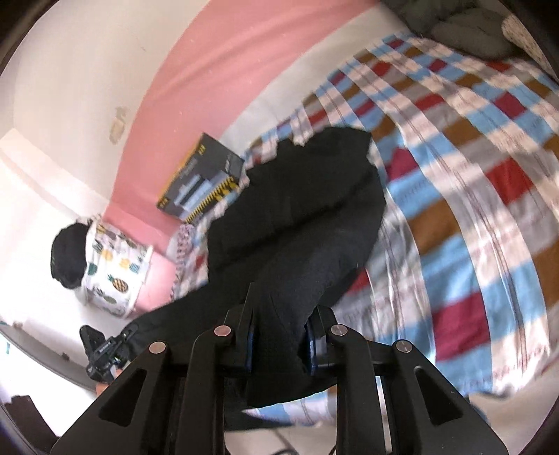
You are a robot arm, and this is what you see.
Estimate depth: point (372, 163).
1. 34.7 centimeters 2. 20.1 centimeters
1. 34.7 centimeters
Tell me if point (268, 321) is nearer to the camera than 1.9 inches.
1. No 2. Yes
1. No
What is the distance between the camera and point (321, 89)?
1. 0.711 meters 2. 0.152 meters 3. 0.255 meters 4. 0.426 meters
1. 0.711 meters
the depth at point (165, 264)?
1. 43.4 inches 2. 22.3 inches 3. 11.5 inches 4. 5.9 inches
1. 43.4 inches
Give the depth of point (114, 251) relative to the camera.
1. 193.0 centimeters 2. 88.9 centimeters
2. 88.9 centimeters
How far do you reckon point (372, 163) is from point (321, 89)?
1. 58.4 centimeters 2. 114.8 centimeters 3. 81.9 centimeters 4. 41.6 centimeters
1. 58.4 centimeters
